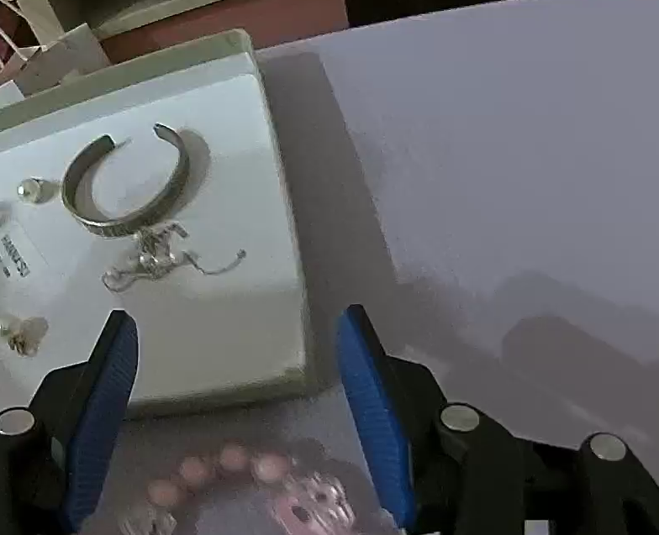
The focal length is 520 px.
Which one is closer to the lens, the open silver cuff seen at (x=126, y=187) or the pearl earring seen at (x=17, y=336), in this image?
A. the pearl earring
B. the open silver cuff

A

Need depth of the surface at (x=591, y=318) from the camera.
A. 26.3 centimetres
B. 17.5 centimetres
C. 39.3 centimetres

B

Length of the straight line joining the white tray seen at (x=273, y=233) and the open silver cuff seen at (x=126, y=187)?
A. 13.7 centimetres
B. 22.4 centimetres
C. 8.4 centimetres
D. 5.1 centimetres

C

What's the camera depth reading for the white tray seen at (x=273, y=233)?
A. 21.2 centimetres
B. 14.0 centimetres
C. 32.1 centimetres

A

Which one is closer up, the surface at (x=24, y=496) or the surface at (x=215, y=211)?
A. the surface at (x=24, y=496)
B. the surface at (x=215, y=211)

A

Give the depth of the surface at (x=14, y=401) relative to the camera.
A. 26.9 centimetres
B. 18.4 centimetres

B

